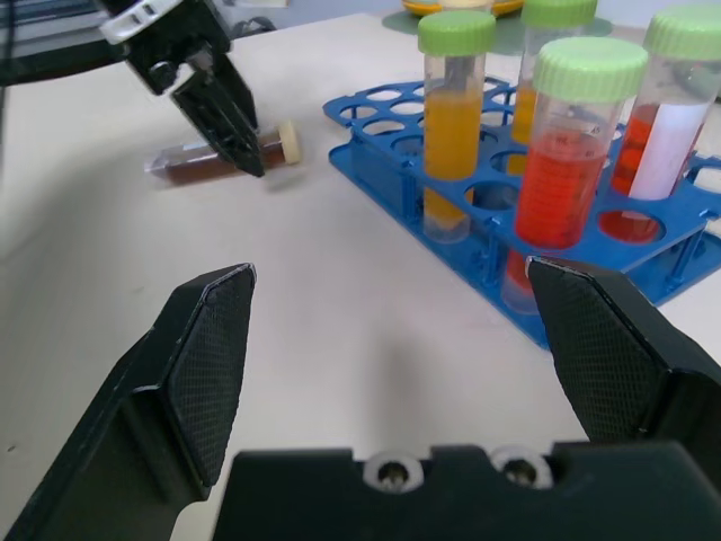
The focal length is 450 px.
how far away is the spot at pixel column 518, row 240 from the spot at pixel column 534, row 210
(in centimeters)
approximately 1.6 cm

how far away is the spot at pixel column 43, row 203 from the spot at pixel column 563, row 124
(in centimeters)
approximately 35.2 cm

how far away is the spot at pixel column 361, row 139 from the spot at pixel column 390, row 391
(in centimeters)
approximately 16.1 cm

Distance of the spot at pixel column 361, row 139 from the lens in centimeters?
approximately 27.4 cm

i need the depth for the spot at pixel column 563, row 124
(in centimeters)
approximately 14.8 cm

